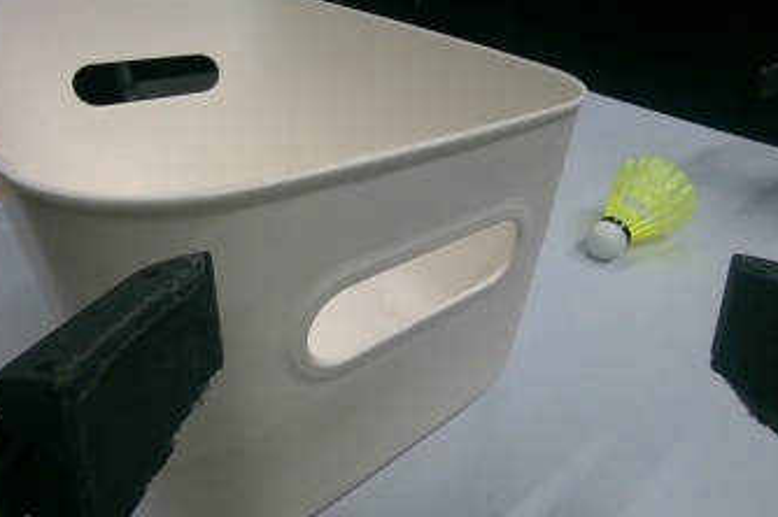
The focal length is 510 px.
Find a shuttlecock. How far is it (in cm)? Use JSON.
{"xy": [653, 203], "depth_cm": 36.0}
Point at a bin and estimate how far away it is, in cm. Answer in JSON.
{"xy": [266, 126], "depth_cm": 36.1}
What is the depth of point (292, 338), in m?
0.128
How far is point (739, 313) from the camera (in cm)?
8.1
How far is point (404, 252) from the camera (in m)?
0.140
